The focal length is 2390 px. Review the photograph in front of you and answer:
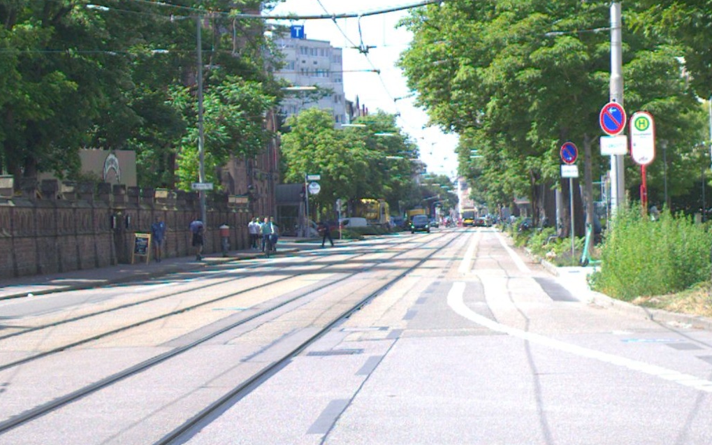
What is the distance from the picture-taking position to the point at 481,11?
7250 cm

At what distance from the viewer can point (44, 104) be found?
7565 cm

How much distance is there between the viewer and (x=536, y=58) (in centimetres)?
6559

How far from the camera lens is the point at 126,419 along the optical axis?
60.6 ft

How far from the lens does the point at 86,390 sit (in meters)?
22.3

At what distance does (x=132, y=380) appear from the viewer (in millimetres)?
23446

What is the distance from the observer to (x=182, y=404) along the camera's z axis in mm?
19832

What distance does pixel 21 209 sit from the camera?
216ft

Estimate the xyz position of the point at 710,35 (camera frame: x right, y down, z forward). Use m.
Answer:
(4.11, -2.15, 27.68)

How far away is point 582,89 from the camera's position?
6494cm

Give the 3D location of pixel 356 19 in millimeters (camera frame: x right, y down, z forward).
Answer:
(6, -4910, 58177)
